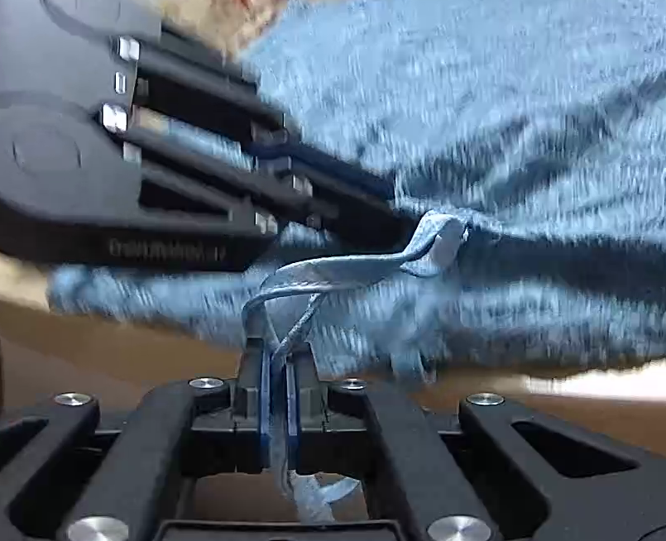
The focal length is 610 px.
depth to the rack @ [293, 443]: not in the image
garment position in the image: [536, 129]
